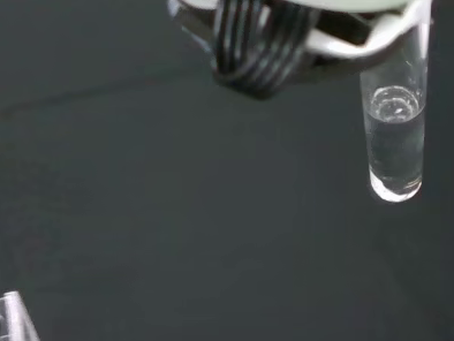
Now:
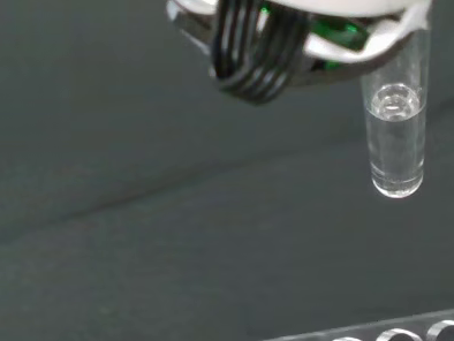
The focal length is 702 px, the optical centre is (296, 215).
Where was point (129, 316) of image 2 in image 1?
out of view
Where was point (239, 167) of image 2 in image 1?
out of view
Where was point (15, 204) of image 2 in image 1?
out of view
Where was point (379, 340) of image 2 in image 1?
out of view
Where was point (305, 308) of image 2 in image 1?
out of view
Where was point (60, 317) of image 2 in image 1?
out of view
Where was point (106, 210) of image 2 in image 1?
out of view
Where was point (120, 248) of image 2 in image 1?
out of view
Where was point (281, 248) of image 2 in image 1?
out of view
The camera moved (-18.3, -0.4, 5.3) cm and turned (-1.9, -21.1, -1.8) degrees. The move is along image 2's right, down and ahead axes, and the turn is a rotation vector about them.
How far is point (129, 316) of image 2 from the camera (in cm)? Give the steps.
Match in image 1: out of view, so can't triangulate
Depth by eye: about 44.4 cm
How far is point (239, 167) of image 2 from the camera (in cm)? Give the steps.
Match in image 1: out of view, so can't triangulate
Depth by eye: about 50.3 cm
